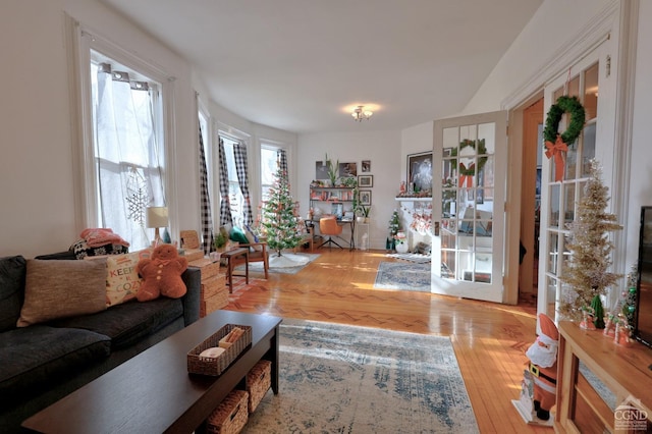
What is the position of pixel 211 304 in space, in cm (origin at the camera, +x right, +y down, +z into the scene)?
(-116, 88, 292)

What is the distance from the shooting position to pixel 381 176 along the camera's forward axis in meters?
6.73

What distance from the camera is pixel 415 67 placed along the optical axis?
3461 millimetres

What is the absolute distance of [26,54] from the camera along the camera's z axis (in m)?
1.94

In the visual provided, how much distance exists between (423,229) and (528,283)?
2521 millimetres

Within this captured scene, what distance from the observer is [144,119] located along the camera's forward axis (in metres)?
3.03

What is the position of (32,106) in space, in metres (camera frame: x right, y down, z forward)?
(-2.02, -0.76, 1.98)

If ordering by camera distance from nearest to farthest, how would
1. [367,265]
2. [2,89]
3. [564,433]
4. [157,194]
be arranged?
[564,433] → [2,89] → [157,194] → [367,265]

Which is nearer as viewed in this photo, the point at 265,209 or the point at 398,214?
the point at 265,209

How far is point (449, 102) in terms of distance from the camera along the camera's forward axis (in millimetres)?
4703

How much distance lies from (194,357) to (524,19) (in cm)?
351

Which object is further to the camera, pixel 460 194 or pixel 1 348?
pixel 460 194

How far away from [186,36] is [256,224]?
3676 mm

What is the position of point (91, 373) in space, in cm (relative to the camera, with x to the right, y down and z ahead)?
(-125, 83, 153)

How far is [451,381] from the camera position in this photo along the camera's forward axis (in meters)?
1.87

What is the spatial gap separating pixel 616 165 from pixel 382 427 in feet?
6.15

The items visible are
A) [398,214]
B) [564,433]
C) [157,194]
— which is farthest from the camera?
[398,214]

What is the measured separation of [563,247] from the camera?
2.15 metres

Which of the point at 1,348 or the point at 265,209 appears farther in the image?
the point at 265,209

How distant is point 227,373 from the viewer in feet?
4.10

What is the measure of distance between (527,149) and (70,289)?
14.7 feet

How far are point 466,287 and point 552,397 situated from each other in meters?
1.94

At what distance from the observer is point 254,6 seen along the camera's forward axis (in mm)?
2383
